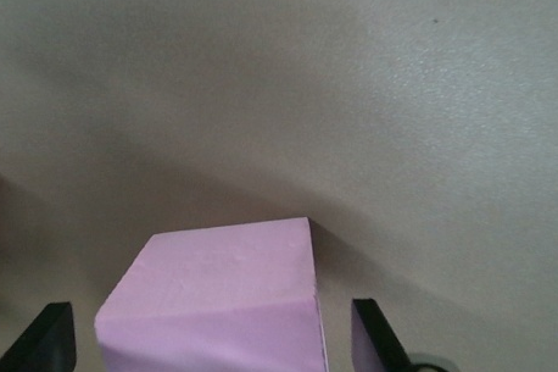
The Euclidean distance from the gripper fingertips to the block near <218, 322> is 4.5 centimeters.
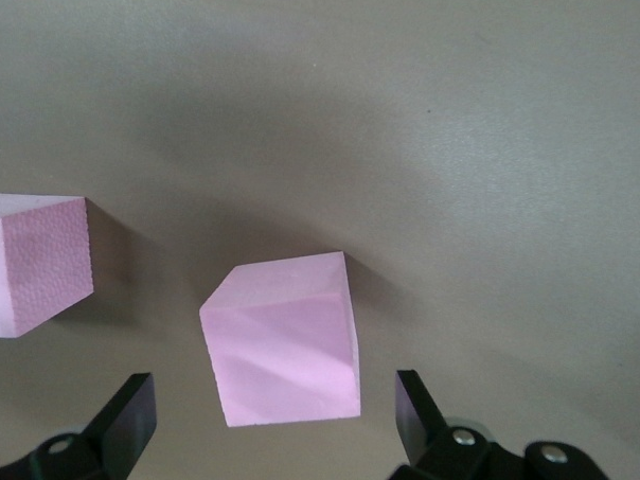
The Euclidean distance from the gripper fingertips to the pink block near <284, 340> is 1.4 centimeters.
